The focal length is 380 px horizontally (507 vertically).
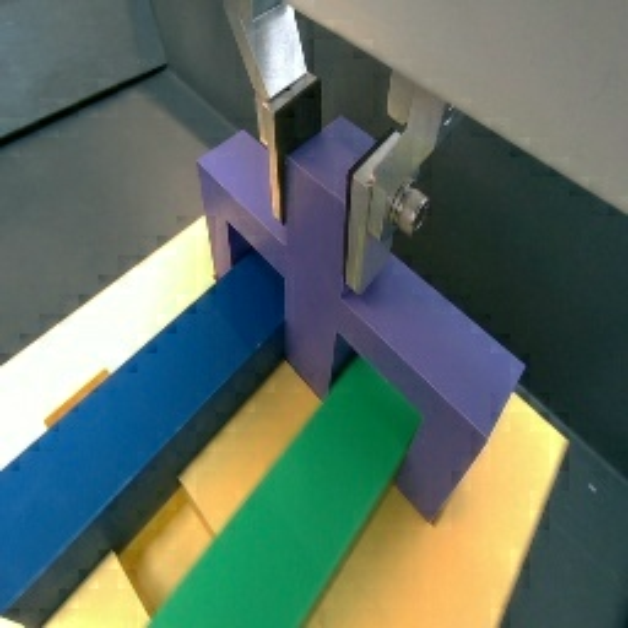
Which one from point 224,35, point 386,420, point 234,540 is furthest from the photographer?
point 224,35

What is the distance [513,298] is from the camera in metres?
0.27

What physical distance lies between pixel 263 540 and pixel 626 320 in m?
0.23

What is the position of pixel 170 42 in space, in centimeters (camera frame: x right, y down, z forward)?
(-15.3, -22.7, 42.4)

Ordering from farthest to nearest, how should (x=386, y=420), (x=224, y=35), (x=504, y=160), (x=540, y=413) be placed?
1. (x=224, y=35)
2. (x=540, y=413)
3. (x=504, y=160)
4. (x=386, y=420)

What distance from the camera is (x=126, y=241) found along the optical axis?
311 mm

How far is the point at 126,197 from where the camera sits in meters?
0.34

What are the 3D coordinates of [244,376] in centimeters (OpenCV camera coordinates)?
(-3.0, 2.2, 18.2)

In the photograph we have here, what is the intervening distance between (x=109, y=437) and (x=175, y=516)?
5.3 centimetres

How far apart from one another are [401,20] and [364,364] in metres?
0.12

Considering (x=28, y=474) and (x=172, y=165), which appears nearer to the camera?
(x=28, y=474)

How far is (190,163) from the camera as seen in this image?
365 mm

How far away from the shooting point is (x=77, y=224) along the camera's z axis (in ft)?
1.04

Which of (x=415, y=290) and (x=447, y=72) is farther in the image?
(x=415, y=290)

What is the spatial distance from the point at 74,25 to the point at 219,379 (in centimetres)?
38.1

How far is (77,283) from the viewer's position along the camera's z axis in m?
0.29

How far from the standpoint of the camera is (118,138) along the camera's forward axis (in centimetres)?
37.4

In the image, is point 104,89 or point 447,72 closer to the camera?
point 447,72

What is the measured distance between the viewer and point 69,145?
0.36 meters

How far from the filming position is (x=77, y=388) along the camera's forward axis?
0.19 metres

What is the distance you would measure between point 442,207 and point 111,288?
0.23 m

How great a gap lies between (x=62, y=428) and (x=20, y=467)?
0.02 m

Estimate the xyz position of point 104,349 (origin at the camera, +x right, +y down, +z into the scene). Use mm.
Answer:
(-108, 14, 202)
